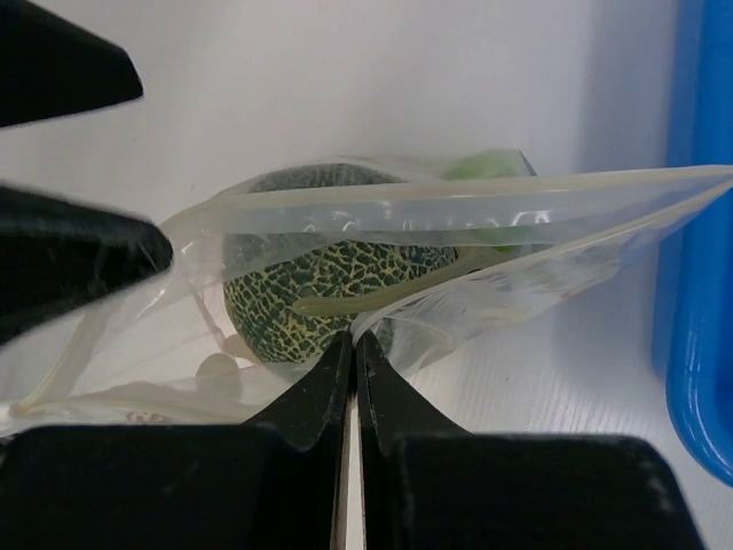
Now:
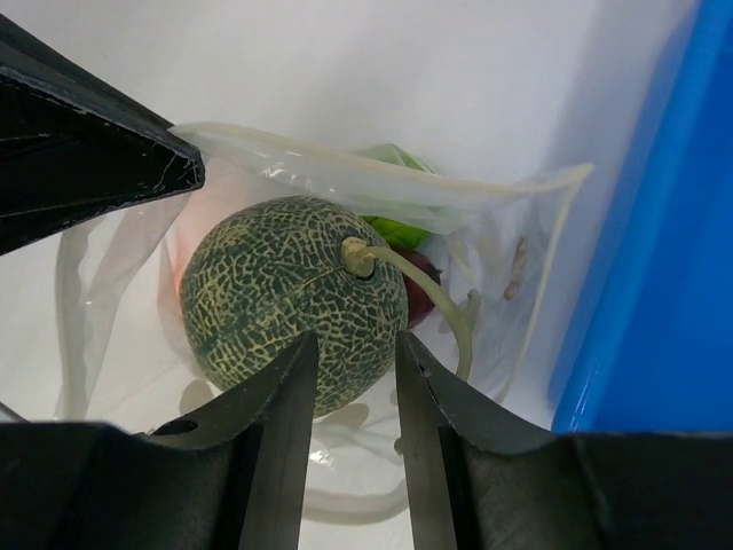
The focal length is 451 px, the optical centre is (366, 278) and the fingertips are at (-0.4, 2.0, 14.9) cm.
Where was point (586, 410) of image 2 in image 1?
[703, 363]
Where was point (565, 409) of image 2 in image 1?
[676, 368]
